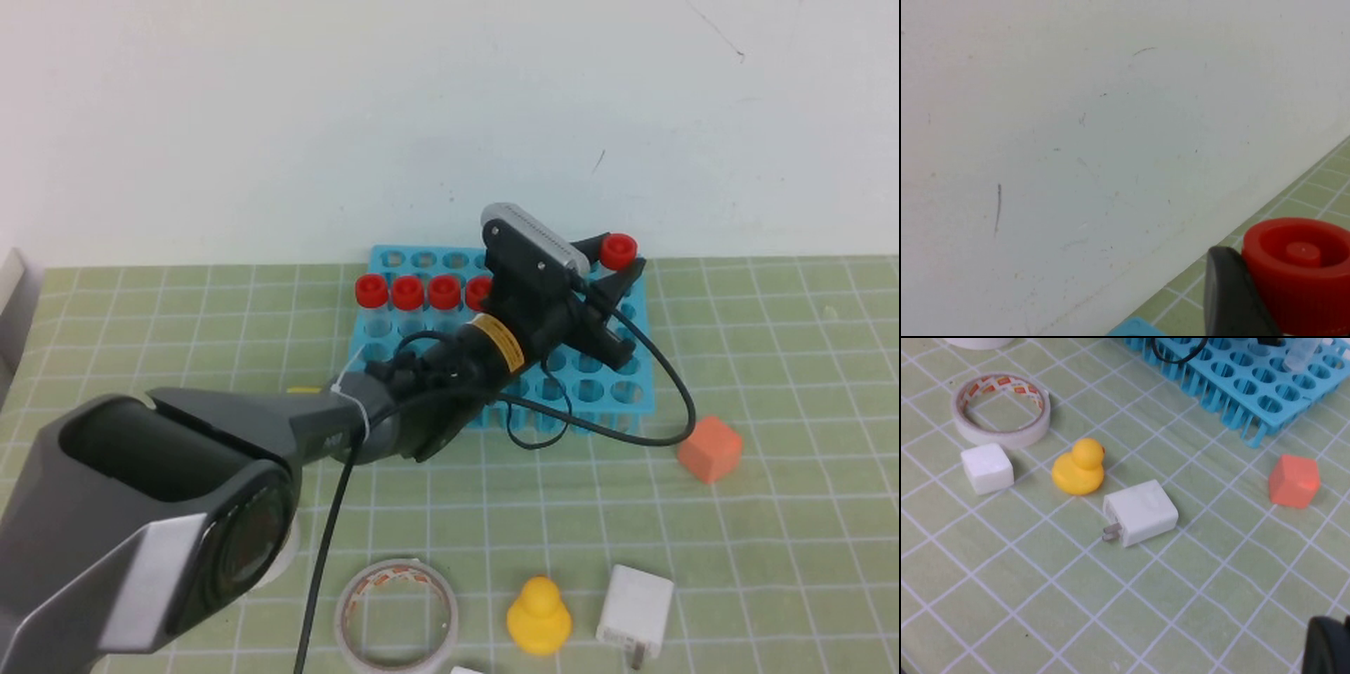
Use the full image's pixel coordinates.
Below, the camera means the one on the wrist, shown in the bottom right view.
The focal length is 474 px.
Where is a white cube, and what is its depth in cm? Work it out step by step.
Pixel: (986, 467)
Edges: (982, 445), (994, 490)
Apparent size = √((994 − 982)² + (490 − 445)²) = 47 px
Actual size ≈ 4.1 cm
Distance from the camera = focal length × actual size / apparent size = 474 × 4.1 / 47 = 41.3 cm
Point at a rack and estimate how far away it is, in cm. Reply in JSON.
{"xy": [1271, 398], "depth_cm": 50.8}
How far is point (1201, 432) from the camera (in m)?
0.529
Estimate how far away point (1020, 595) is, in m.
0.383
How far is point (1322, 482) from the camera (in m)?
0.521
